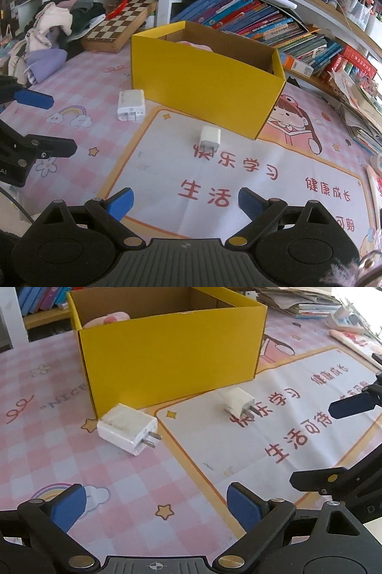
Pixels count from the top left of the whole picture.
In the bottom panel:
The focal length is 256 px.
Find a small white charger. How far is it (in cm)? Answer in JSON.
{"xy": [237, 401], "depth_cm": 29.7}
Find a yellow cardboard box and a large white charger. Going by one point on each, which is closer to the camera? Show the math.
Yellow cardboard box: at (170, 360), depth ≈ 29.1 cm
Large white charger: at (127, 432), depth ≈ 25.7 cm
Comparison: 25.7 < 29.1
Closer: large white charger
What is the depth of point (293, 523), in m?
0.083
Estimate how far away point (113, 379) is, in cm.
28.0
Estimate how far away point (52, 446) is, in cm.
28.1
